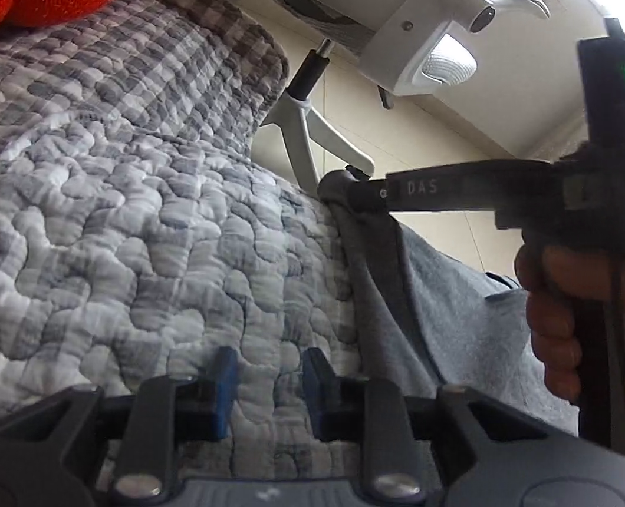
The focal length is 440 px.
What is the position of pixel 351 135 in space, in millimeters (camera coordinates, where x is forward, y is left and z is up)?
(1438, -135, 392)

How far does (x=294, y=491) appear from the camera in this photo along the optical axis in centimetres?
6.6

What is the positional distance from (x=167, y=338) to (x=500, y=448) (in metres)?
0.122

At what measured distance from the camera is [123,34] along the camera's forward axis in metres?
0.321

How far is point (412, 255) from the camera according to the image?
0.282m

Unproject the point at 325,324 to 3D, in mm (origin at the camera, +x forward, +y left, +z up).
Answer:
(211, -6, -34)

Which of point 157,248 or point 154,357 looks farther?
point 157,248

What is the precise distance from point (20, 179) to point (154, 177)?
0.070m

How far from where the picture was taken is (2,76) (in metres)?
0.208

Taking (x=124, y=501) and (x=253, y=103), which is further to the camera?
(x=253, y=103)

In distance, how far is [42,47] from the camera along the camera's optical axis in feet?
0.832

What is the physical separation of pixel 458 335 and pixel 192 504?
22.7 centimetres

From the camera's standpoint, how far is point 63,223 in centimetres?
15.8

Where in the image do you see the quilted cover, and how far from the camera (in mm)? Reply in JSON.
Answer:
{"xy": [82, 216], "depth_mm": 165}

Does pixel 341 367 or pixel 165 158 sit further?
pixel 165 158

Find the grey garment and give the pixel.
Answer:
[424,287]

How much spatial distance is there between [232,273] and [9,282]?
9.5 centimetres

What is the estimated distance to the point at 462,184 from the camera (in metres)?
0.197

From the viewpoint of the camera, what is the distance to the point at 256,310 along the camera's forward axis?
0.189 meters
